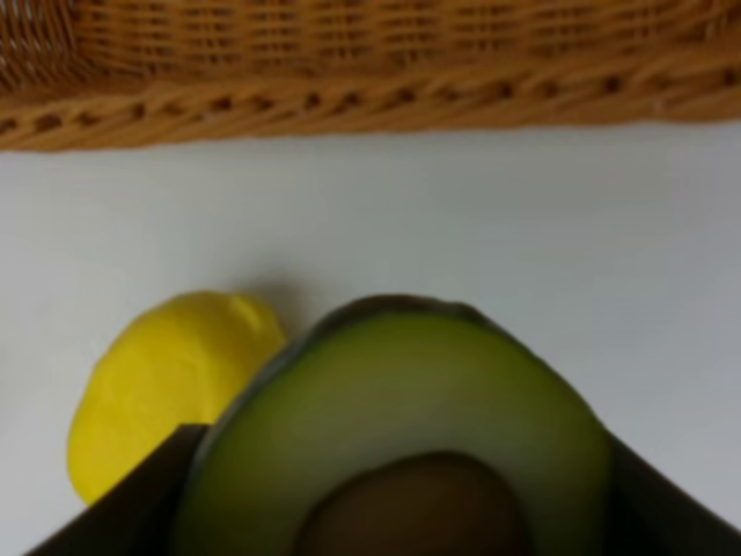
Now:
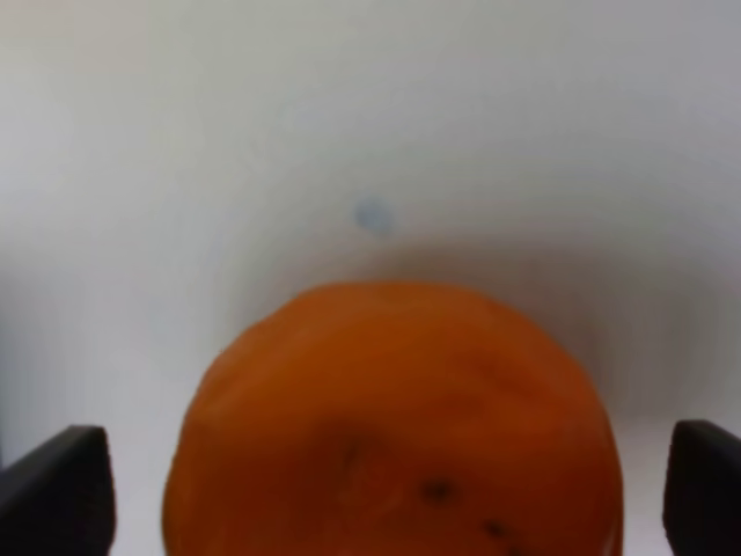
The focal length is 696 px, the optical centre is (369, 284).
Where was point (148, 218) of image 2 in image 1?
out of view
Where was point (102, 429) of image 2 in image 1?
on the gripper
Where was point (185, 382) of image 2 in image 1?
out of view
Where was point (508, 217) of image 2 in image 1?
out of view
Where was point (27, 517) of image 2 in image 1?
on the gripper
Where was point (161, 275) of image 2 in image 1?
out of view
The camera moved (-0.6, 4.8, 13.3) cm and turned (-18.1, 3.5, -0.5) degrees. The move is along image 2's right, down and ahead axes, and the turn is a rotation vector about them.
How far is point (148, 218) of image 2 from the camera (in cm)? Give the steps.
In image 1: out of view, so can't triangulate
Depth ≈ 14.3 cm
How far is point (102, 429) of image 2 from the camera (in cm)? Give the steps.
In image 1: it moves with the camera, so can't triangulate
Depth ≈ 11.5 cm
